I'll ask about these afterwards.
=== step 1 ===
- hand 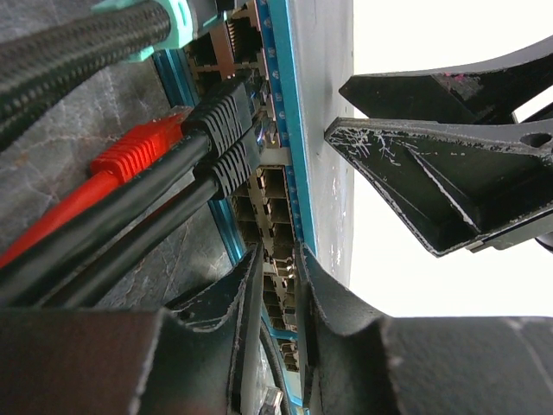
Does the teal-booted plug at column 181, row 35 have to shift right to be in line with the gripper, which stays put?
yes

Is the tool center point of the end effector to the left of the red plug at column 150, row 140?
no

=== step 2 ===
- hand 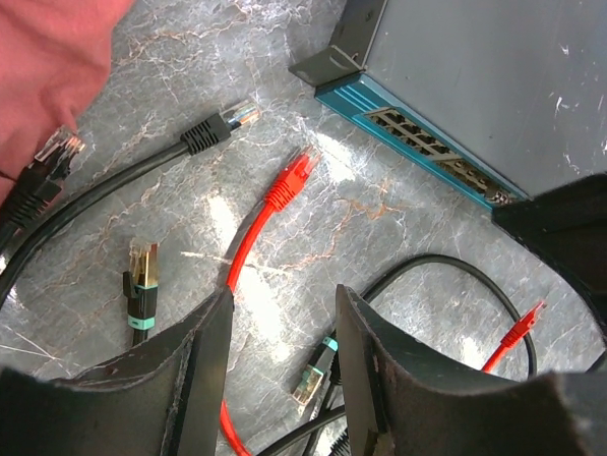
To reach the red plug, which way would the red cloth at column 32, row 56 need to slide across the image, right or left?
right

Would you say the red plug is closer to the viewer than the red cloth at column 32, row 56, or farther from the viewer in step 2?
farther

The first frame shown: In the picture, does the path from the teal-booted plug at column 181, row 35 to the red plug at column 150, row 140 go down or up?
down

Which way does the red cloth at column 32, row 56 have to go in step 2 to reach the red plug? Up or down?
down

